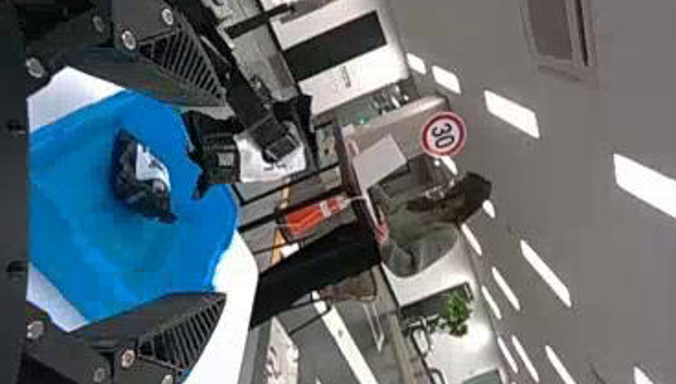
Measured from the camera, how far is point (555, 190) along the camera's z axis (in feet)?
12.658

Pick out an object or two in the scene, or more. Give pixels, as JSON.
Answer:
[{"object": "black packet", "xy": [215, 157]}]

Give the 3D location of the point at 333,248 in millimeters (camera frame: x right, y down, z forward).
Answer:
(-20, 284, 1988)

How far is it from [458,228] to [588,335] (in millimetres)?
3522

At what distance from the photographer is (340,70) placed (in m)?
7.008

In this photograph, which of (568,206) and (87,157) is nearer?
(87,157)

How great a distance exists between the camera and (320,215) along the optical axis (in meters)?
3.702

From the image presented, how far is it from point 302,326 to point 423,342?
5223mm

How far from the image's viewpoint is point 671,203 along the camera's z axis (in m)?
2.332

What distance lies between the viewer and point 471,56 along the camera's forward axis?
15.087 ft

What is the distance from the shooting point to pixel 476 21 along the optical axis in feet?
13.474

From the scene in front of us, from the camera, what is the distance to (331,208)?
3.734 meters

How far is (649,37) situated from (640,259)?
176.1cm

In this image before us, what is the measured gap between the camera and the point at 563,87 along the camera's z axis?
10.041 feet

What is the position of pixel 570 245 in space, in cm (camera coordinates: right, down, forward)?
(241.8, 55.5, 398.5)

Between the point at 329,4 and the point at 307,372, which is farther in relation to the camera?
the point at 329,4

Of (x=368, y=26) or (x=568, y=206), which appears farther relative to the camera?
(x=368, y=26)

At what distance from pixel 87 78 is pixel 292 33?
6610 millimetres
